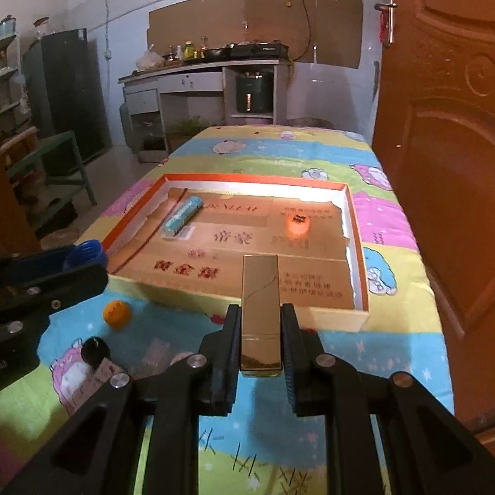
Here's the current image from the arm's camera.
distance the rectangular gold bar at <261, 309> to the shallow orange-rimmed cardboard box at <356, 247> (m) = 0.189
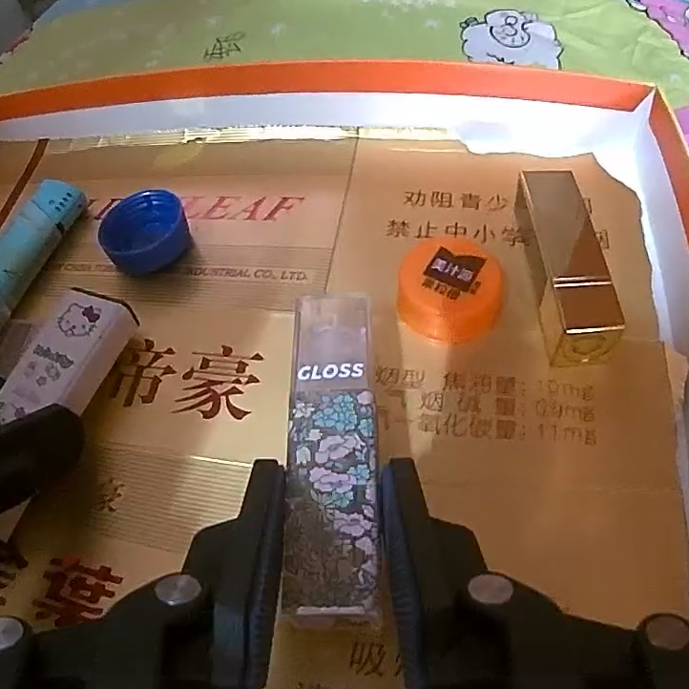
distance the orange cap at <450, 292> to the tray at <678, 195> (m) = 0.082
